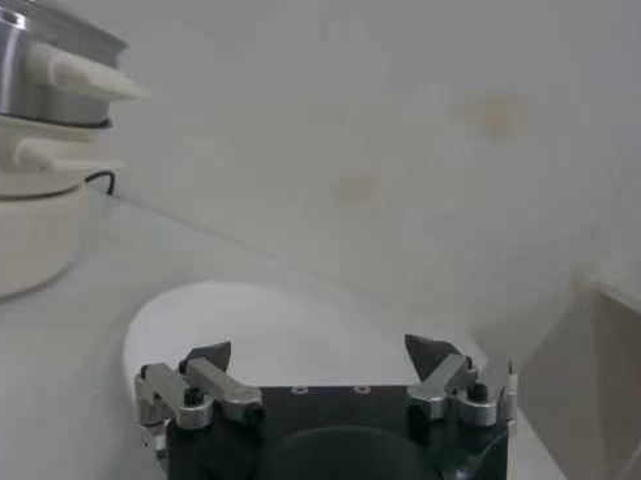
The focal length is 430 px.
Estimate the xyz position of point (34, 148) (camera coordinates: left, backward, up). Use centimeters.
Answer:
(18.6, -27.0, 6.0)

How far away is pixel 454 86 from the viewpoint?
0.623 m

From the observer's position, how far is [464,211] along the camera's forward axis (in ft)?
2.165

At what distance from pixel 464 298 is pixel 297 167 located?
0.333 m

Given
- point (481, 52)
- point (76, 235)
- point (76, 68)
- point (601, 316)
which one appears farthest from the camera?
point (601, 316)

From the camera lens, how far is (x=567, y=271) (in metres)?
0.672

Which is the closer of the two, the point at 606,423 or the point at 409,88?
the point at 409,88

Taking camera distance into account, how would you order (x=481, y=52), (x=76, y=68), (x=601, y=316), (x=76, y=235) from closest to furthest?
(x=76, y=68)
(x=76, y=235)
(x=481, y=52)
(x=601, y=316)

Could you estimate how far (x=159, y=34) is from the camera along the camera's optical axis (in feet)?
2.086

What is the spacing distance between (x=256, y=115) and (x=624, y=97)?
52.1 cm

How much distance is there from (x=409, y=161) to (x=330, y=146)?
0.118 m

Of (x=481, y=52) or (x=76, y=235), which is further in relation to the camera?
(x=481, y=52)

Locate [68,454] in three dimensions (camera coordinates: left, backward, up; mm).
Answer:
(140, -229, -120)

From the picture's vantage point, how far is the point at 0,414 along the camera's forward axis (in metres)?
0.236

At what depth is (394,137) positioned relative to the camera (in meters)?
0.641

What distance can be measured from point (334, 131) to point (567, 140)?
33.4 cm

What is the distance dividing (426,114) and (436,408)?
1.814ft

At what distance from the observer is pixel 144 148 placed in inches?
25.96

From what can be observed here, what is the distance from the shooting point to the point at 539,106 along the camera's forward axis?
2.046ft

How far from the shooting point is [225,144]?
653 millimetres

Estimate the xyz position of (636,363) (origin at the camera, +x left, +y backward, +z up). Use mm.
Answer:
(-483, -671, -189)

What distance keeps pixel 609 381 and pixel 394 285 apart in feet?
1.228

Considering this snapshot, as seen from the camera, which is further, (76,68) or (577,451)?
(577,451)
